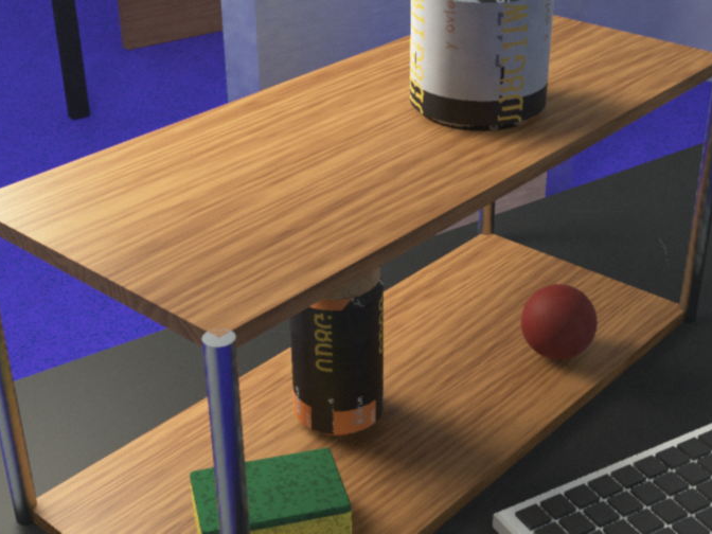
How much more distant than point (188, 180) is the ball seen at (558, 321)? 0.183m
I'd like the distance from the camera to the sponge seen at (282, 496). 0.672m
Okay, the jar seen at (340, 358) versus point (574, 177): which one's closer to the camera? the jar seen at (340, 358)
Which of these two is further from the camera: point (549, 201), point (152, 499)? point (549, 201)
